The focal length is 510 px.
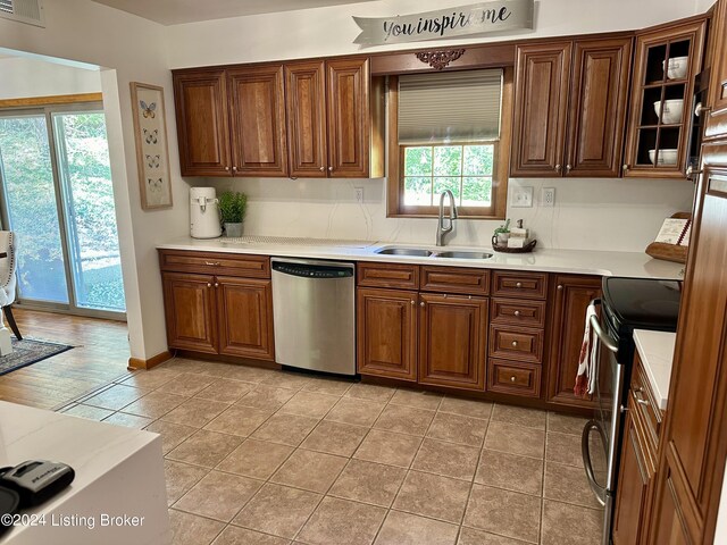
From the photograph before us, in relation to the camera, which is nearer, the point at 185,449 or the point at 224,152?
the point at 185,449

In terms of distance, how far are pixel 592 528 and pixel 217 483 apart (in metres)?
1.68

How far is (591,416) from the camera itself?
120 inches

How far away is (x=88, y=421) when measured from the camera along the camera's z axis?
46.4 inches

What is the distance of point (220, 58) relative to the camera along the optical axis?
3795mm

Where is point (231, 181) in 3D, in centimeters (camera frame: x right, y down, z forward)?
(-111, -76, 425)

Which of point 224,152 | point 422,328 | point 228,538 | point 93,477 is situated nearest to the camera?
point 93,477

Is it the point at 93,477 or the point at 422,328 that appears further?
the point at 422,328

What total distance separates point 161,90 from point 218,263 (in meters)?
1.40

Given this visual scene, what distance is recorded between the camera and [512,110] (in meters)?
3.12

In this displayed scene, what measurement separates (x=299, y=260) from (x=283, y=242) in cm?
47

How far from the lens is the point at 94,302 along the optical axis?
5.16 m

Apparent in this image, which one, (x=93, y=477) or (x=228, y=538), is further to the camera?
(x=228, y=538)

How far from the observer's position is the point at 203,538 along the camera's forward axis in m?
2.07

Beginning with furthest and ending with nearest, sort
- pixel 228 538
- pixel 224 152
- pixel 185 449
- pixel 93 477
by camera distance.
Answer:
pixel 224 152 → pixel 185 449 → pixel 228 538 → pixel 93 477

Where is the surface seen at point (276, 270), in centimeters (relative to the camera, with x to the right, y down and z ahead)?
(-61, -1, 356)

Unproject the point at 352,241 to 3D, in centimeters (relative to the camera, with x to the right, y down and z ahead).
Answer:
(-8, -24, 390)

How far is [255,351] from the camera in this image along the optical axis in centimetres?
377

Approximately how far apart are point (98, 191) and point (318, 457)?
11.9ft

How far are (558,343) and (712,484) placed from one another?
84.0 inches

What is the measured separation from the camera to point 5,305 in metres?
4.24

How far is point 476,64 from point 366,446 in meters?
2.39

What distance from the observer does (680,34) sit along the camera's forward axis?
8.54 ft
